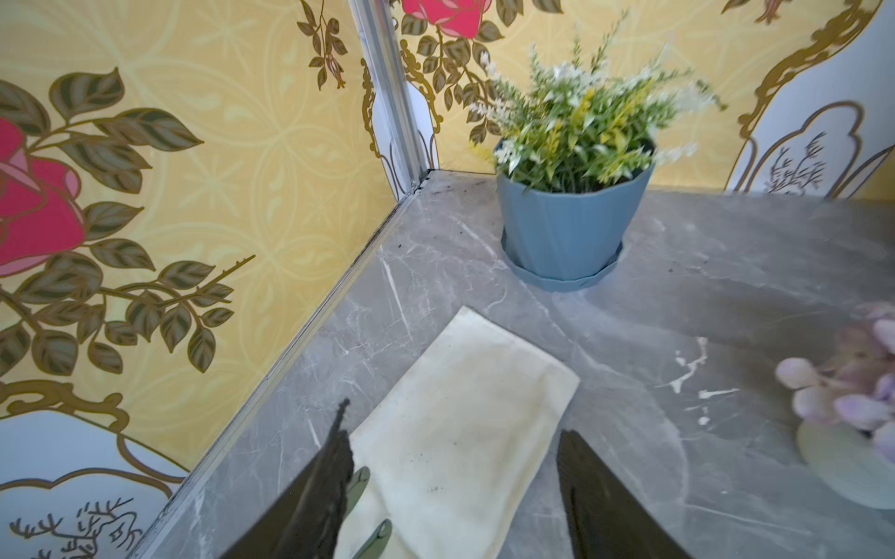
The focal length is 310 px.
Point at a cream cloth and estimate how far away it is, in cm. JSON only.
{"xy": [452, 441], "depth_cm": 24.4}
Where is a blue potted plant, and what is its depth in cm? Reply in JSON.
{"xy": [576, 154], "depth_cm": 23.3}
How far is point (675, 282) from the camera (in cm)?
31.6
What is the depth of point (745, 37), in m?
0.322
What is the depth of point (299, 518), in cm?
6.5
